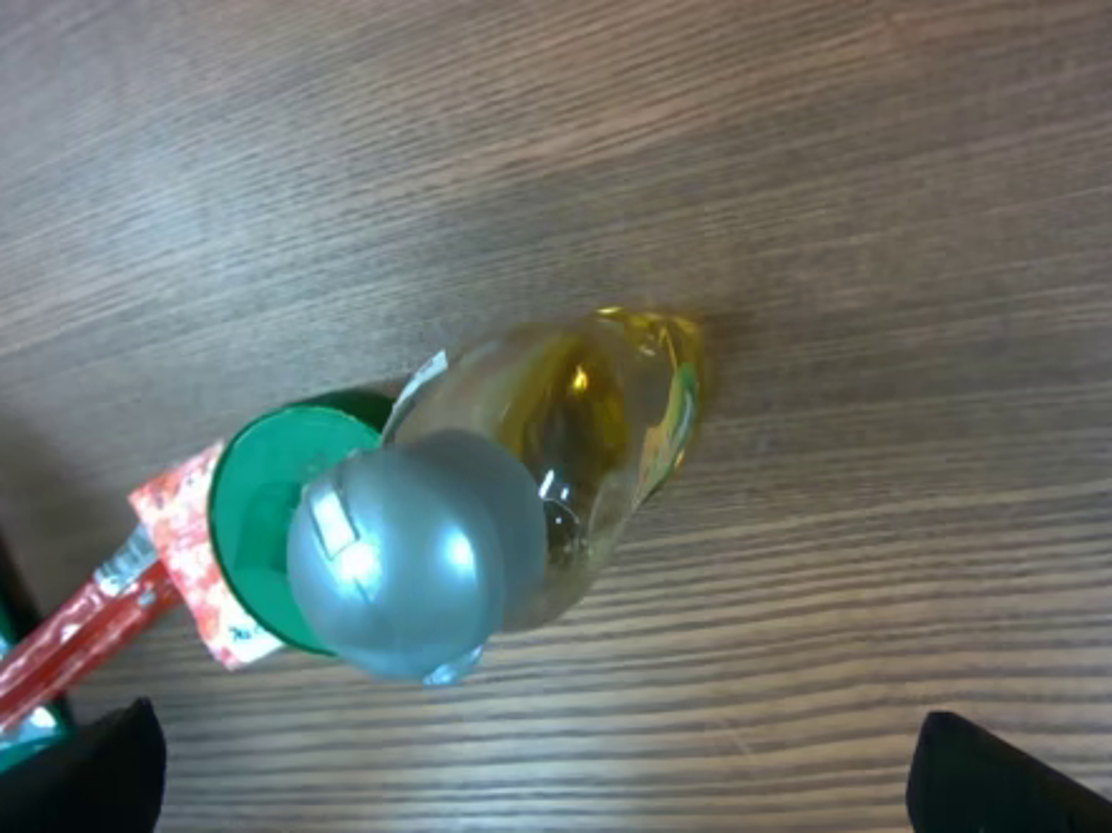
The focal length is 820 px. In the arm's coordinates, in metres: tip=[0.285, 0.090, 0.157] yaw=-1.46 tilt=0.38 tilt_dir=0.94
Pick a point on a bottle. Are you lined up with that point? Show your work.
Bottle: at (456, 529)
Where the gripper would land: (692, 472)
Offset right in the picture ≈ -0.012 m
Offset up in the picture ≈ 0.024 m, after correcting for the viewing angle (in raw pixels, the point is below the landing spot)
Picture right, in the arm's axes = (cos(yaw), sin(yaw)) = (cos(-1.46), sin(-1.46)) = (0.111, -0.994)
Picture up, in the arm's axes = (-sin(yaw), cos(yaw)) = (0.994, 0.111)
Move = offset right * picture right + offset up * picture up = -0.012 * (0.111, -0.994) + 0.024 * (0.994, 0.111) = (0.023, 0.015) m
Goal = tip + move = (0.285, 0.090) + (0.023, 0.015) = (0.308, 0.105) m
Distance to move = sqrt(0.023^2 + 0.015^2) = 0.027 m
Lined up (within 0.02 m)? 0.027 >= 0.02, so no
